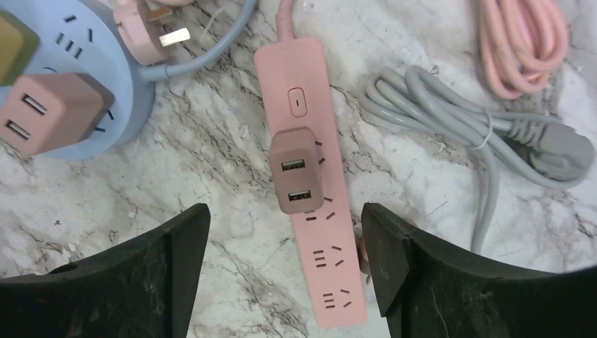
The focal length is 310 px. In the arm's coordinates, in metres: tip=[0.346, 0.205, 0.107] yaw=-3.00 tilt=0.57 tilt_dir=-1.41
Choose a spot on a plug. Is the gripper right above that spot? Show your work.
Plug: pixel (56, 103)
Spot straight below the gripper: (288, 193)
Error right in the picture ≈ -0.118 m
Error up in the picture ≈ 0.048 m
Picture right, in the arm's axes = (cos(yaw), sin(yaw)) = (cos(-3.00), sin(-3.00)) = (-0.990, -0.141)
Picture up, in the arm's axes = (-sin(yaw), cos(yaw)) = (0.141, -0.990)
Move = error right × picture right + error up × picture up = -0.118 × (-0.990, -0.141) + 0.048 × (0.141, -0.990) = (0.124, -0.031) m
Target = tip + move = (0.346, 0.205) + (0.124, -0.031) = (0.470, 0.174) m
Distance to move = √(0.124² + (-0.031)²) = 0.128 m
Lined up (within 0.02 m)? 0.128 ≥ 0.02, so no
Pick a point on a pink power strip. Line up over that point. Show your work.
Pink power strip: pixel (288, 60)
Spot straight below the gripper: (288, 193)
Error right in the picture ≈ -0.001 m
Error up in the picture ≈ 0.071 m
Picture right, in the arm's axes = (cos(yaw), sin(yaw)) = (cos(-3.00), sin(-3.00)) = (-0.990, -0.141)
Picture up, in the arm's axes = (-sin(yaw), cos(yaw)) = (0.141, -0.990)
Move = error right × picture right + error up × picture up = -0.001 × (-0.990, -0.141) + 0.071 × (0.141, -0.990) = (0.011, -0.070) m
Target = tip + move = (0.346, 0.205) + (0.011, -0.070) = (0.357, 0.135) m
Distance to move = √(0.011² + (-0.070)²) = 0.071 m
Already lined up (within 0.02 m)? 0.071 ≥ 0.02, so no
